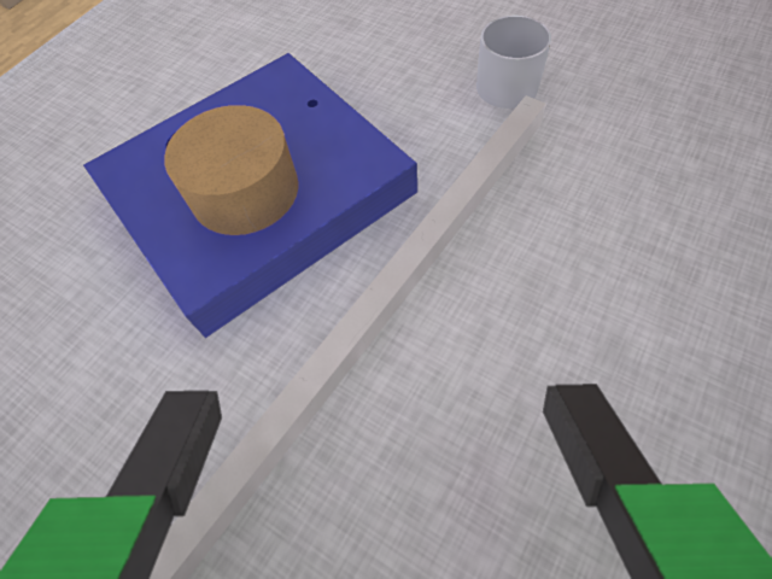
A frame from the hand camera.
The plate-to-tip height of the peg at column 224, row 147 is 24 mm.
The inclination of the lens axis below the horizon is 61°.
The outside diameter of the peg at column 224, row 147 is 45 mm.
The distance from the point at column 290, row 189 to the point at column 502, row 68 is 113 mm.
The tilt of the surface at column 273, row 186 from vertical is 0°.
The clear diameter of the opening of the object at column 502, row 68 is 29 mm.
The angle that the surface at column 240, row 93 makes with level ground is 0°.
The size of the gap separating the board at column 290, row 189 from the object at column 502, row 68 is 62 mm.
